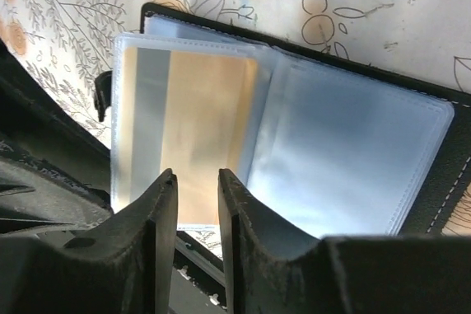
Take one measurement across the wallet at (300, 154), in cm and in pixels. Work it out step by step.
True span ≈ 13.0 cm
Endpoints: (110, 99), (457, 200)
Apparent span = √((457 − 110)² + (200 − 99)²) = 361 px
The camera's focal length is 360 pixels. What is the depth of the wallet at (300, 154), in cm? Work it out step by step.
Depth = focal length × true span ÷ apparent span = 360 × 13.0 ÷ 361 = 13.0 cm
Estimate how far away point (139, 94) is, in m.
0.14
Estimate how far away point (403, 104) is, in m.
0.11
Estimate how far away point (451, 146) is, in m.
0.11
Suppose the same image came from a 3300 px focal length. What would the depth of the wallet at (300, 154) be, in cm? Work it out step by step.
Depth = focal length × true span ÷ apparent span = 3300 × 13.0 ÷ 361 = 118.8 cm
